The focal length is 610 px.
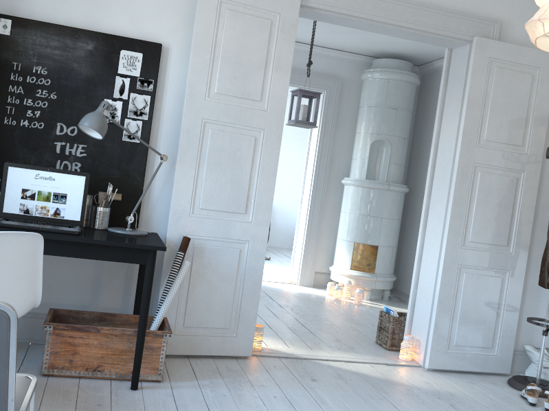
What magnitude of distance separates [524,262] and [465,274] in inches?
18.8

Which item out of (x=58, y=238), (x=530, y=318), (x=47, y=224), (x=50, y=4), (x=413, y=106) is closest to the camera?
(x=58, y=238)

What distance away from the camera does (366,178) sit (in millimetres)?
6946

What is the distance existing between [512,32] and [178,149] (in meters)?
2.55

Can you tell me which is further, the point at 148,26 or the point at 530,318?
the point at 530,318

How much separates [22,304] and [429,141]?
5.56 metres

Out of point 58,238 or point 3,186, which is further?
point 3,186

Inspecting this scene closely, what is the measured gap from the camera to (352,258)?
6903mm

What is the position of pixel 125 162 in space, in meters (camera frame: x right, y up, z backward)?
(-0.91, 0.26, -3.69)

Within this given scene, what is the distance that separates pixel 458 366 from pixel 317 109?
2.46 meters

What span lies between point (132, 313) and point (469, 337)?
2.35m

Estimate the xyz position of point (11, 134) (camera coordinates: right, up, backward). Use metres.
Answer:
(-1.54, 0.42, -3.51)

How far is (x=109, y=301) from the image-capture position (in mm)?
3776

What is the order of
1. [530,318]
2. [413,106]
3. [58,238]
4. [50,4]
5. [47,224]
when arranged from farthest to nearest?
[413,106], [530,318], [50,4], [47,224], [58,238]

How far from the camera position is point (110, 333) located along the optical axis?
3.20m

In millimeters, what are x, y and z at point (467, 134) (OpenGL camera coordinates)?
(1334, 494, -4252)

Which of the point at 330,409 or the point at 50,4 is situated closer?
the point at 330,409

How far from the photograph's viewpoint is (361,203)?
6.87 m

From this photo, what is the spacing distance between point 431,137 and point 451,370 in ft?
11.1

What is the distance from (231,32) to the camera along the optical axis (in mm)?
3717

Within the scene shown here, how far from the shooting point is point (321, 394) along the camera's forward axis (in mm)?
3478

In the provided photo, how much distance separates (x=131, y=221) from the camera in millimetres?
3491

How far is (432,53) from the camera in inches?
264
